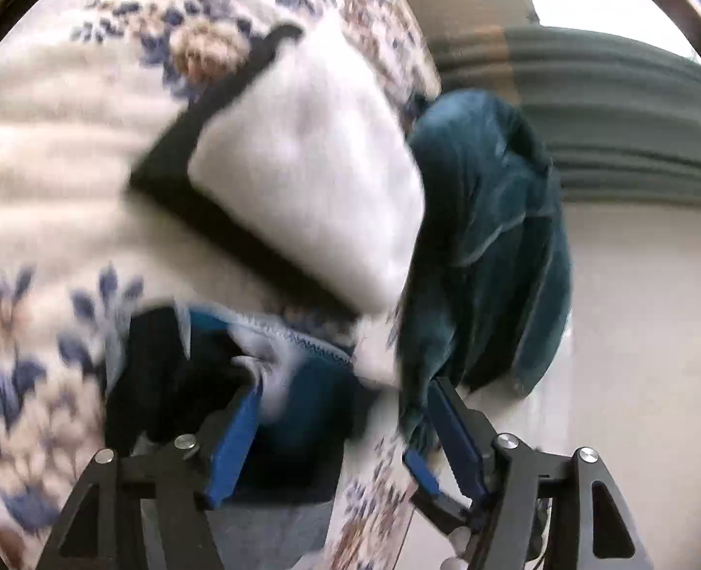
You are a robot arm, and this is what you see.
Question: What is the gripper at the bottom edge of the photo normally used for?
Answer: It is normally used for grasping and holding objects.

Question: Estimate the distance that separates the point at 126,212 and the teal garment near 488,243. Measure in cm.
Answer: 50.4 cm

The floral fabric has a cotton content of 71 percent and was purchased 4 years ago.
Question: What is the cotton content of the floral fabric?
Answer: The cotton content of the floral fabric is 71 percent.

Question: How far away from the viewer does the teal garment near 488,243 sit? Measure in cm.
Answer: 47.5 cm

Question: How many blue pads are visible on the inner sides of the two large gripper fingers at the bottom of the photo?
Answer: There are two blue pads visible on the inner sides of the large fingers.

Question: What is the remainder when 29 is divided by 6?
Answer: The remainder when 29 is divided by 6 is 5.

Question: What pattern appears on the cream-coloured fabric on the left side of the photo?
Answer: A floral pattern with leaves

